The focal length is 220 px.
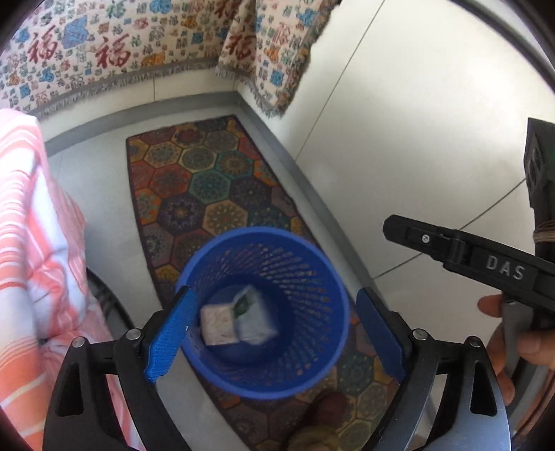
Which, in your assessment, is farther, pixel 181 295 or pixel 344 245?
pixel 344 245

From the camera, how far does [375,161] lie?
45.3 cm

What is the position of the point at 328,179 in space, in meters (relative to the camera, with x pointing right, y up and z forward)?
(0.146, 0.133, 0.603)

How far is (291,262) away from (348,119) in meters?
0.368

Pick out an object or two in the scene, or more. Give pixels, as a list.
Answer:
- blue mesh wastebasket (267,314)

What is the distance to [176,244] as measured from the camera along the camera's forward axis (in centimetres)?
55.9

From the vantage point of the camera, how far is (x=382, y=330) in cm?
7.2

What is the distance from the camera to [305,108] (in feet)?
1.880

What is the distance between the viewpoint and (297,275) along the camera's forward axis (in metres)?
0.418

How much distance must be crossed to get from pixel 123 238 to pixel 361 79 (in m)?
0.753

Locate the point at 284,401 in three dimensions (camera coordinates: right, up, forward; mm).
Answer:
(19, -451, 424)

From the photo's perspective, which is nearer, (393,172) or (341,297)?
(341,297)

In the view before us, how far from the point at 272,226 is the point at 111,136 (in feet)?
2.537

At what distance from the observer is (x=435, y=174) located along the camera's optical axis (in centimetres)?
33.8

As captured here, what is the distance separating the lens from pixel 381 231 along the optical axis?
497 millimetres

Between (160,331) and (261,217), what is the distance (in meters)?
0.617

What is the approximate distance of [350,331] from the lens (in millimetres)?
567

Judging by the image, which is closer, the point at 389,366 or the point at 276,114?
the point at 389,366
